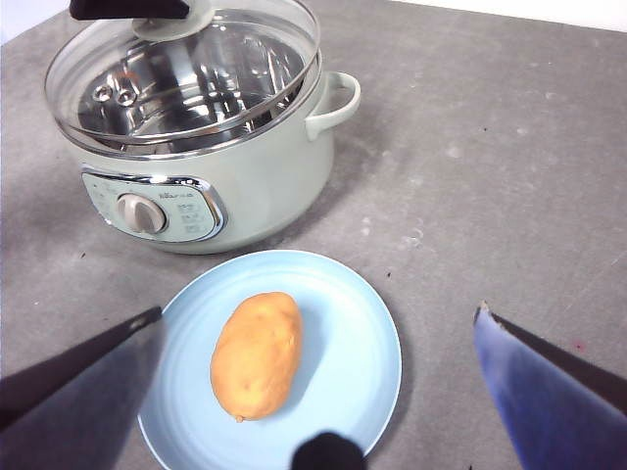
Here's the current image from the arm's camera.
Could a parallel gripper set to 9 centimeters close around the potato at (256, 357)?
Yes
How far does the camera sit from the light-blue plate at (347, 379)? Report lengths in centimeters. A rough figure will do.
That's 34 centimeters.
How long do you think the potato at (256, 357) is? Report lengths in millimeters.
About 93 millimeters, I think.
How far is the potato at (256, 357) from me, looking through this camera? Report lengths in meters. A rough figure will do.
It's 0.30 meters away.
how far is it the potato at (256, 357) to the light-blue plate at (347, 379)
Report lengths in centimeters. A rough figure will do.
approx 8 centimeters
